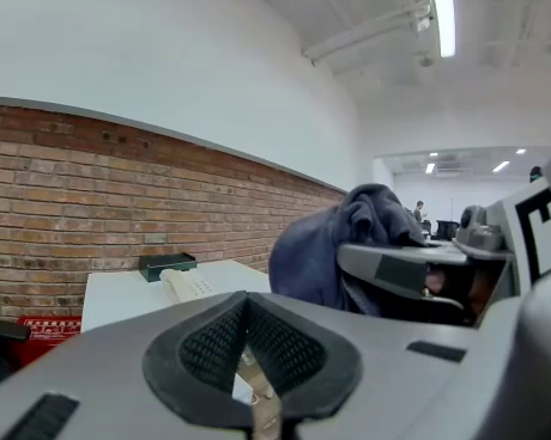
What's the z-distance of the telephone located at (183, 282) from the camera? 555 mm.
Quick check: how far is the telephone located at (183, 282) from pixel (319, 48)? 2352 mm.
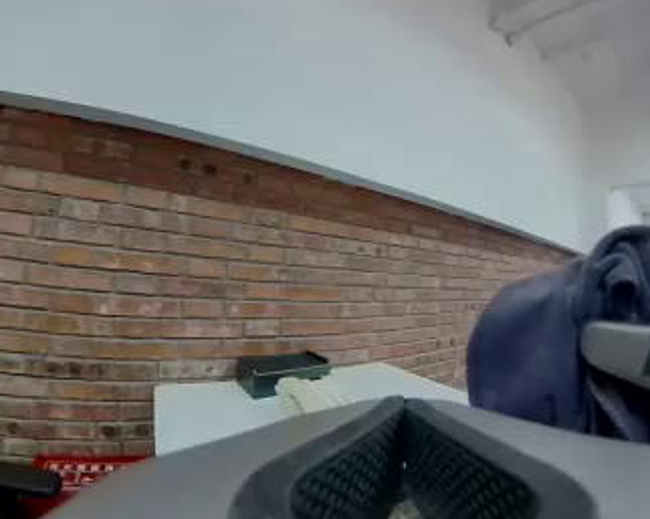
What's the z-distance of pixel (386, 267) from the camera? 1220 mm.
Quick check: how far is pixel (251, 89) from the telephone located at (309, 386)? 814 mm.
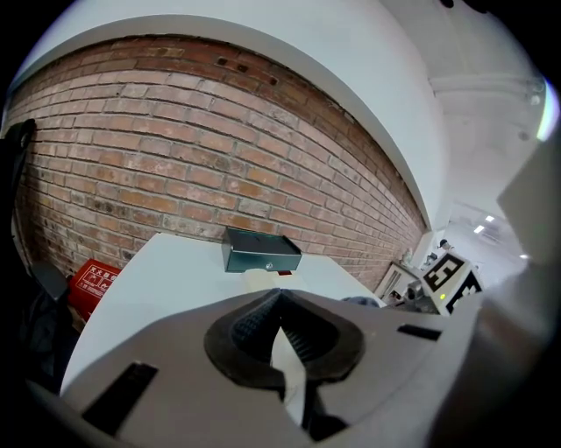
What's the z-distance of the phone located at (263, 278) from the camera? 243 mm.
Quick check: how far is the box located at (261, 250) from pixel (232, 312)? 312 mm.
